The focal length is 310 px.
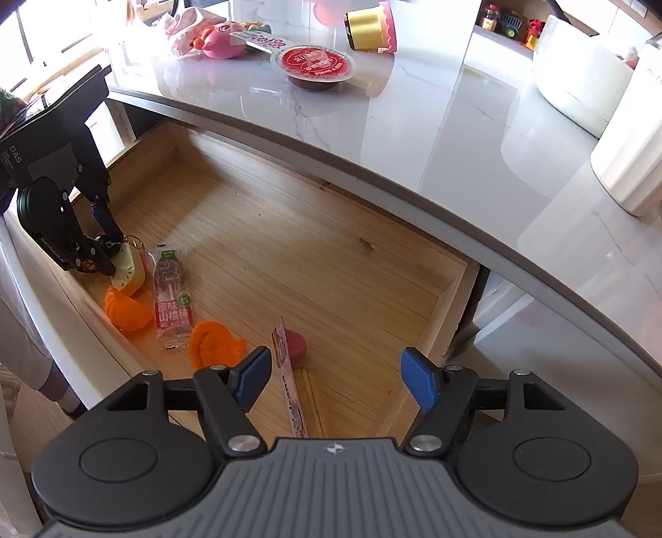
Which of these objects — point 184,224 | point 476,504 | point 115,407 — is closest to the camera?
point 476,504

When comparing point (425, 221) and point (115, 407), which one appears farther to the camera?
point (425, 221)

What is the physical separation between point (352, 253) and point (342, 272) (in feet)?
0.08

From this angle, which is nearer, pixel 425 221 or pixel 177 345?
pixel 425 221

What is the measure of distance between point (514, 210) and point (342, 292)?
20.5cm

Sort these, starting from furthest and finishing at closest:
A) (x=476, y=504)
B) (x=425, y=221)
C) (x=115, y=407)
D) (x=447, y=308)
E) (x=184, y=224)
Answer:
(x=184, y=224)
(x=447, y=308)
(x=425, y=221)
(x=115, y=407)
(x=476, y=504)

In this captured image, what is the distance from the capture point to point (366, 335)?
0.31 metres

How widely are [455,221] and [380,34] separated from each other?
0.19 meters

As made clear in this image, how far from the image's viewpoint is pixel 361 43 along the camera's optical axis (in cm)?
21.2

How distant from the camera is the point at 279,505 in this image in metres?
0.04

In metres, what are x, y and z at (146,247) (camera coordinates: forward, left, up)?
(0.344, 0.248, 0.049)

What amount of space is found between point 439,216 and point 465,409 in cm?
11.0

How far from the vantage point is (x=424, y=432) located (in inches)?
2.43

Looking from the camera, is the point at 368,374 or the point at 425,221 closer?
the point at 425,221

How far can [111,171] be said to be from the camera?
321 mm

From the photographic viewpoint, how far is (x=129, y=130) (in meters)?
0.32

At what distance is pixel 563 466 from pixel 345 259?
1.024ft

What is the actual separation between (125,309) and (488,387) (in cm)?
34.0

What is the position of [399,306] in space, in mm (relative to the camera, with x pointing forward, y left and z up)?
(322, -65, -22)

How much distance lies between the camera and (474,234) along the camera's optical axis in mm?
150

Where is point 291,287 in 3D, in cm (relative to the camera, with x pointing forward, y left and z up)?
(33.2, 5.0, -0.2)

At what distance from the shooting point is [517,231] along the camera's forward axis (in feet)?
0.51

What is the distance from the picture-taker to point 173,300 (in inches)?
12.33
